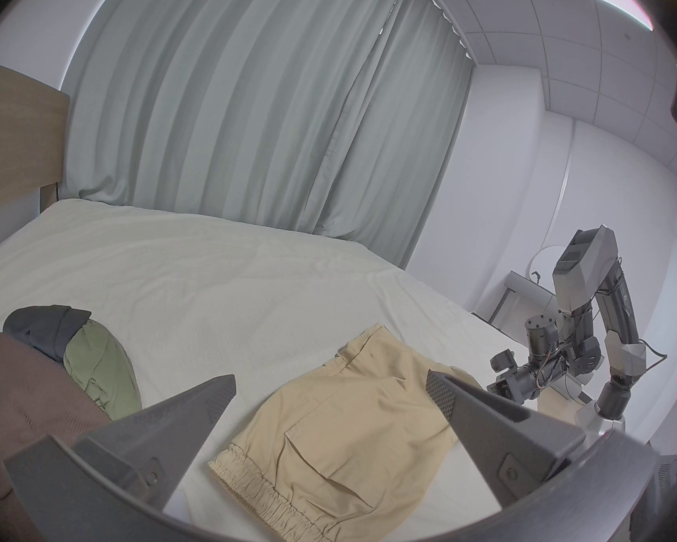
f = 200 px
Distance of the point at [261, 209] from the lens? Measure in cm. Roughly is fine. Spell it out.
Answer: One hundred twelve centimetres.
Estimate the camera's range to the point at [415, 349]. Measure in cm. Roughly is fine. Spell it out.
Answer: Forty-eight centimetres.
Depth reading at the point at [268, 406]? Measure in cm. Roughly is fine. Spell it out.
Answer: Nineteen centimetres.
